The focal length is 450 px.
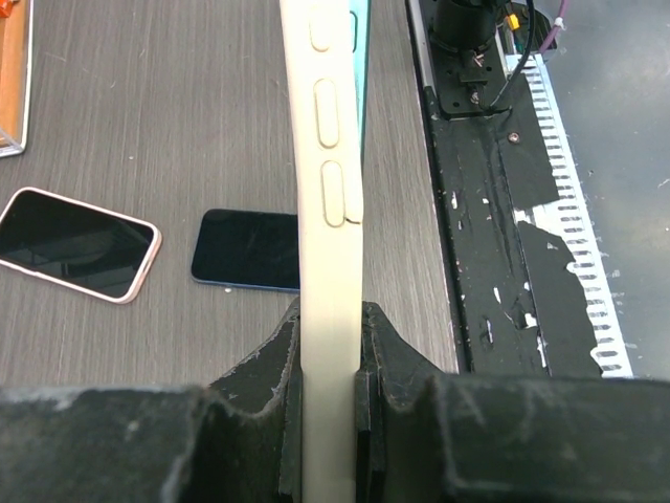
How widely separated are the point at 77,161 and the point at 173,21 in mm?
194

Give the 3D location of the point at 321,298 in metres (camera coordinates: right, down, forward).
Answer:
(-0.002, 0.009, 0.086)

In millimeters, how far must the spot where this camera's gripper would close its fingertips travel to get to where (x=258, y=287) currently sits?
252

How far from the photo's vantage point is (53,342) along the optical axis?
39.1 centimetres

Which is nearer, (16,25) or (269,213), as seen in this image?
(269,213)

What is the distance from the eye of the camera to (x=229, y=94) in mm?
472

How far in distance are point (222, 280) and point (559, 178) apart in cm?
32.3

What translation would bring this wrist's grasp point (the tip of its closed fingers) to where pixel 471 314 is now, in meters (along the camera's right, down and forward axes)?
(0.116, 0.035, 0.232)

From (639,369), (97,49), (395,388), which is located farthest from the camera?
(97,49)

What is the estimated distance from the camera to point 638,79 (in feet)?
1.48

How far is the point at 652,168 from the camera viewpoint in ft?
1.37

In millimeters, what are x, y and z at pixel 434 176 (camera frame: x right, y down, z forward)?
(97, -73, 437)

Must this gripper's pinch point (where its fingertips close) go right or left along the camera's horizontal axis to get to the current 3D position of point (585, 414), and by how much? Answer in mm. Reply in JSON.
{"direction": "right", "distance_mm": 18}

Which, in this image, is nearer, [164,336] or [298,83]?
[298,83]

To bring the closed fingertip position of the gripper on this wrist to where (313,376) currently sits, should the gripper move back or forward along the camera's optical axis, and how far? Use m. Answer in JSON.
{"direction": "back", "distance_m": 0.062}

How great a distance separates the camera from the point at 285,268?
395 mm

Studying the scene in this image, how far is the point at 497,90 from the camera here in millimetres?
446

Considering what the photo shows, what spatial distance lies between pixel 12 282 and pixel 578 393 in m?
0.49

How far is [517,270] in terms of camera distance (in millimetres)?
392

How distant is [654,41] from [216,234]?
496 millimetres

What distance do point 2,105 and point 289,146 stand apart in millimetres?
297

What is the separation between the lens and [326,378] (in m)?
0.09

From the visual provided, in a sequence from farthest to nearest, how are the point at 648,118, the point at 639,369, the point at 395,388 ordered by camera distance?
the point at 648,118, the point at 639,369, the point at 395,388

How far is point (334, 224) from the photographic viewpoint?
8.3 cm

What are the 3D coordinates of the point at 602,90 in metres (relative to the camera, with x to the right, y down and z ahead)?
(0.272, -0.163, 0.449)

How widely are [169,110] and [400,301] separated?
1.001 feet

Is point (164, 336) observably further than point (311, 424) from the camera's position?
Yes
